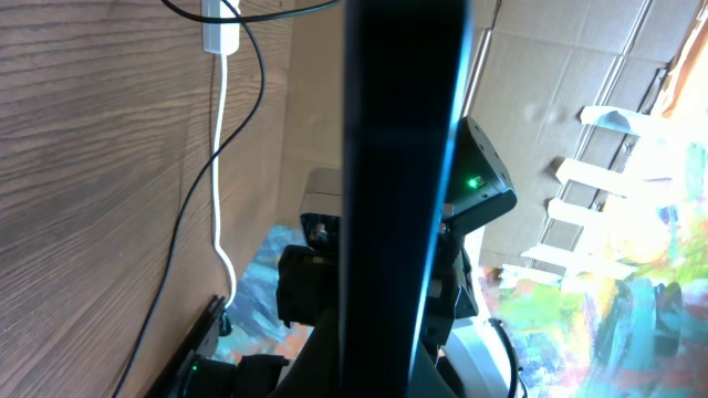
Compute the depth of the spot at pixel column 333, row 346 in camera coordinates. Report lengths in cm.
7.5 centimeters.
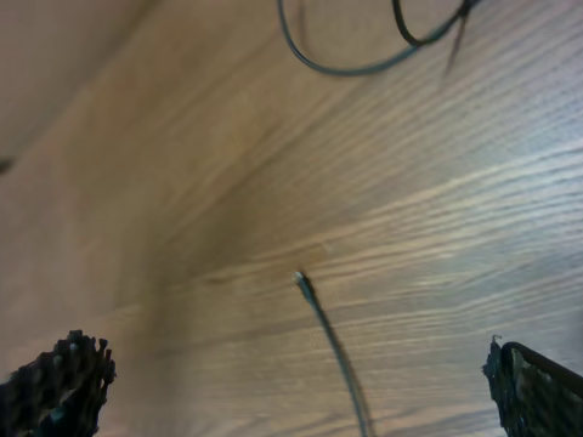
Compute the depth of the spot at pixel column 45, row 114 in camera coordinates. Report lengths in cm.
75.2 centimeters.
